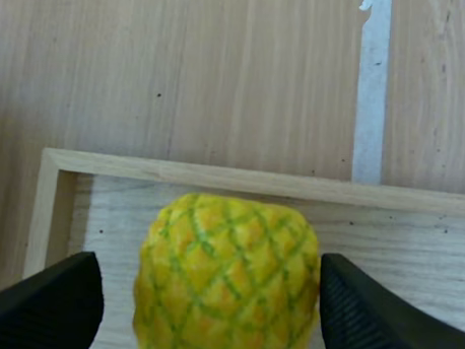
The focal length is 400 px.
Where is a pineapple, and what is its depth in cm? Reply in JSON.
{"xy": [227, 281], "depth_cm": 10.4}
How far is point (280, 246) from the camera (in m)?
0.111
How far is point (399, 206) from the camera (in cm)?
14.1
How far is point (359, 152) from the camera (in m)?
0.167
